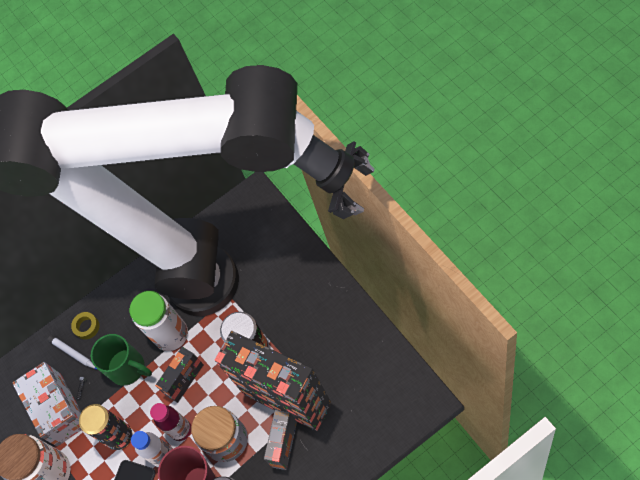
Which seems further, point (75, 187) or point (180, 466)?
point (180, 466)

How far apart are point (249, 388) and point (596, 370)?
1.191 m

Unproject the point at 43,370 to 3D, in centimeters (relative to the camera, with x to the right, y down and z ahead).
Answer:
(-50.9, 24.0, 177.6)

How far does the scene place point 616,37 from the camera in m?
2.918

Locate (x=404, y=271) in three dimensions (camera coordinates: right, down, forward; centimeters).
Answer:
(16.3, 6.1, 185.8)

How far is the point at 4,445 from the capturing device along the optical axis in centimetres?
165.9

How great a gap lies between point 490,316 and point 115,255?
1.065 meters

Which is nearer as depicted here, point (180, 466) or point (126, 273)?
point (180, 466)

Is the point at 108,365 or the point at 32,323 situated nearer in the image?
the point at 108,365

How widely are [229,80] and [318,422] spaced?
2.114 feet

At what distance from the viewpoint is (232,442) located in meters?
1.664

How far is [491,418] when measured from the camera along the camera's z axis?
207.1 centimetres

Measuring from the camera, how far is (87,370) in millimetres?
1850

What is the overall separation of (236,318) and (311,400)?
0.209 m

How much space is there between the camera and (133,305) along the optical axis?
1724 millimetres

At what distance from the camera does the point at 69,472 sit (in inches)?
69.36

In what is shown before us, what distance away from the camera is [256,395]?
170.4cm

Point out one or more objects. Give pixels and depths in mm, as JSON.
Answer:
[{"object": "jar", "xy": [219, 433], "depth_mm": 1655}]
